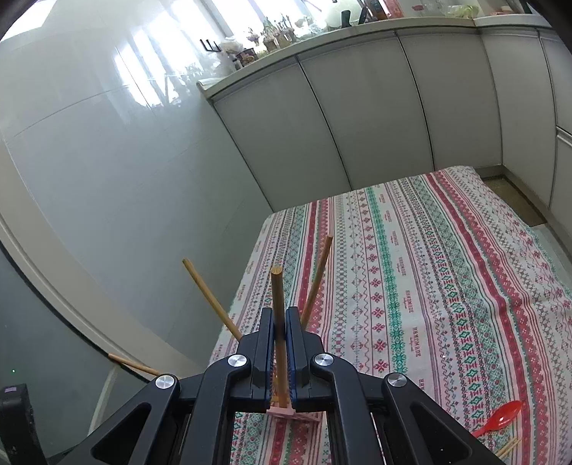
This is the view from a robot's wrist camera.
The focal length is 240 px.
Query: Tell me the distance from the camera to the spot at x=325, y=362.
Result: Roughly 6.7 centimetres
Query: How far away from the viewer does the spot at x=372, y=164 sit?
Result: Roughly 94.3 centimetres
Query: For the log: distance between the spot at x=279, y=321 and the spot at x=384, y=263?
Result: Roughly 32.6 centimetres
Query: I'd like the distance from the camera to the spot at x=431, y=211.
Result: Roughly 42.0 centimetres
Query: From the camera's point of view, which is nearer: the spot at x=279, y=321 or the spot at x=447, y=170?
Result: The spot at x=279, y=321
Query: The spot at x=384, y=263 — depth?
Result: Roughly 38.0 centimetres
